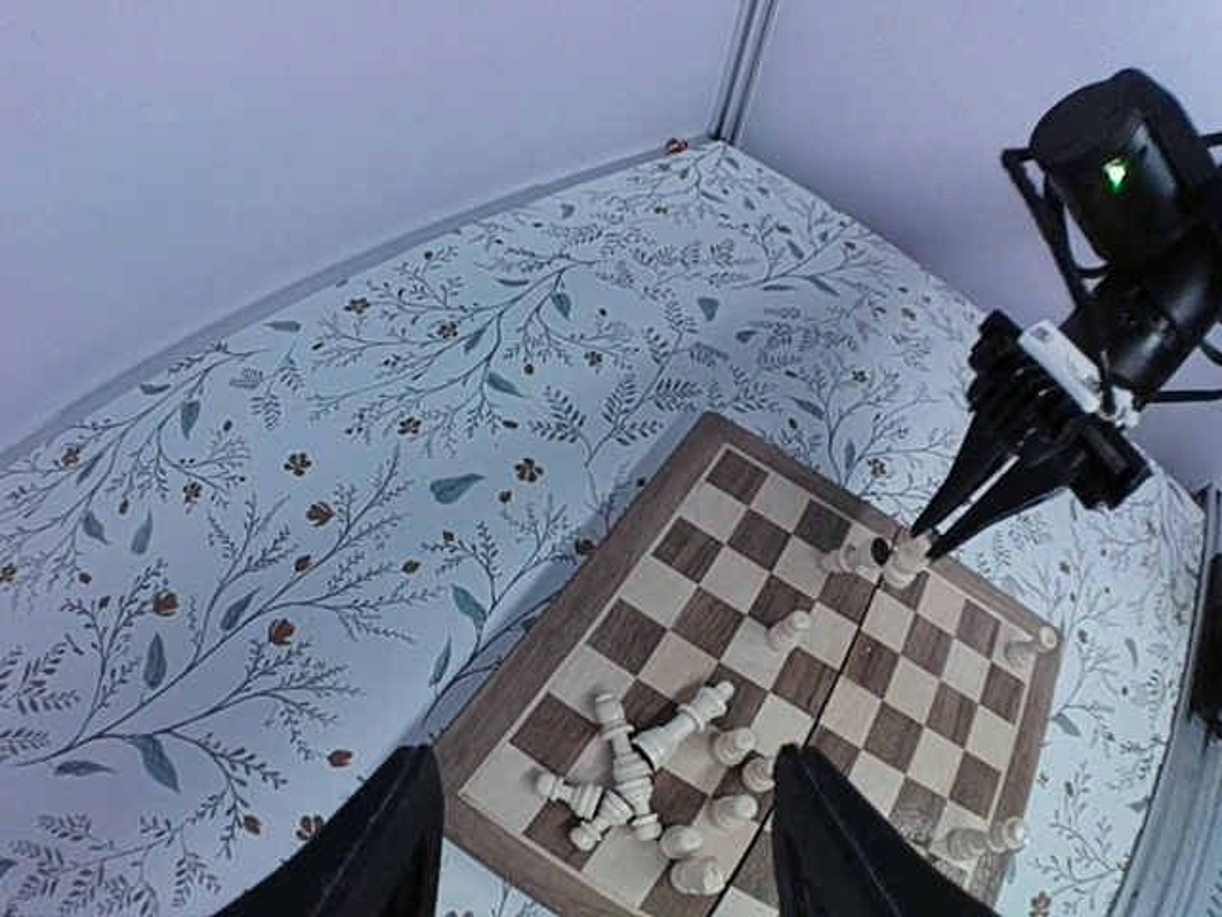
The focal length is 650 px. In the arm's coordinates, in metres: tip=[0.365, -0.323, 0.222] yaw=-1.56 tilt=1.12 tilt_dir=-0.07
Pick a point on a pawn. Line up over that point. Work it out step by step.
Pawn: at (728, 810)
Going straight down, the gripper lands at: (535, 847)
Error right in the image ≈ 0.081 m
Error up in the image ≈ 0.015 m
Image right, in the arm's axes = (cos(yaw), sin(yaw)) = (cos(-1.56), sin(-1.56)) = (0.011, -1.000)
Image up, in the arm's axes = (-sin(yaw), cos(yaw)) = (1.000, 0.011)
Move = error right × image right + error up × image up = 0.081 × (0.011, -1.000) + 0.015 × (1.000, 0.011) = (0.016, -0.081) m
New position = tip + move = (0.365, -0.323) + (0.016, -0.081) = (0.381, -0.404) m
Length of the move = √(0.016² + (-0.081)²) = 0.083 m
Lined up before moving (within 0.02 m)? 0.083 ≥ 0.02, so no
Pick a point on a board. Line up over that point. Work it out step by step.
Board: at (902, 686)
Going straight down, the gripper lands at: (535, 847)
Error right in the image ≈ 0.190 m
Error up in the image ≈ 0.076 m
Image right, in the arm's axes = (cos(yaw), sin(yaw)) = (cos(-1.56), sin(-1.56)) = (0.011, -1.000)
Image up, in the arm's axes = (-sin(yaw), cos(yaw)) = (1.000, 0.011)
Move = error right × image right + error up × image up = 0.190 × (0.011, -1.000) + 0.076 × (1.000, 0.011) = (0.078, -0.189) m
New position = tip + move = (0.365, -0.323) + (0.078, -0.189) = (0.443, -0.512) m
Length of the move = √(0.078² + (-0.189)²) = 0.204 m
Lined up before moving (within 0.02 m)? 0.204 ≥ 0.02, so no
